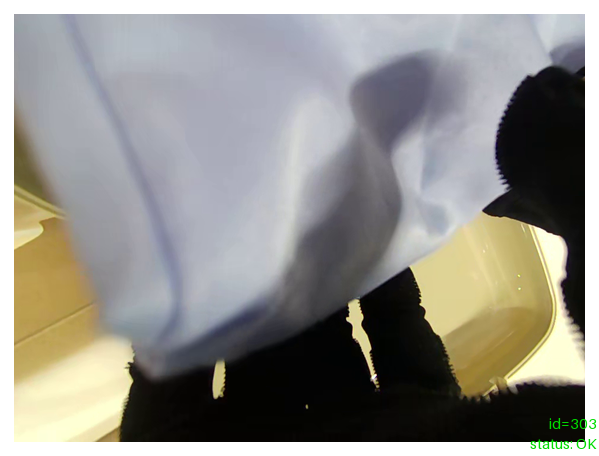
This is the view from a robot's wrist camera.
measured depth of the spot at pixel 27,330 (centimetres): 21.8
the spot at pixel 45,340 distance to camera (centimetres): 21.8
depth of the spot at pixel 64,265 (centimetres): 24.3
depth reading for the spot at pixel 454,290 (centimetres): 28.4
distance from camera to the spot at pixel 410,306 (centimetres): 10.5
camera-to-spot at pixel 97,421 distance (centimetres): 20.9
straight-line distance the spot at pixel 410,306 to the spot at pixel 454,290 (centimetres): 20.9
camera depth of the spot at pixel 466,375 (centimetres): 24.9
